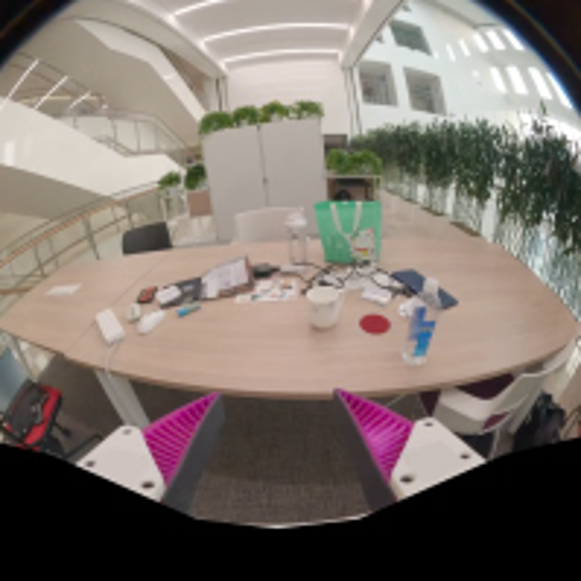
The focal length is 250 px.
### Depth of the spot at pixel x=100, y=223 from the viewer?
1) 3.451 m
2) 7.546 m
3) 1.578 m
1

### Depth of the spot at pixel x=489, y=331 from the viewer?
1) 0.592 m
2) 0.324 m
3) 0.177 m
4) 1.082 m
1

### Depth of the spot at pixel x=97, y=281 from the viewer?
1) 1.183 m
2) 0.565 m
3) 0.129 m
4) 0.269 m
1

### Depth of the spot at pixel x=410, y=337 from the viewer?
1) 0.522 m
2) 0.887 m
1

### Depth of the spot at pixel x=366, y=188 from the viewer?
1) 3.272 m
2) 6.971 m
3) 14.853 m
1

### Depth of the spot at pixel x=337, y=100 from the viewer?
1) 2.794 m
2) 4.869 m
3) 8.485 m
2

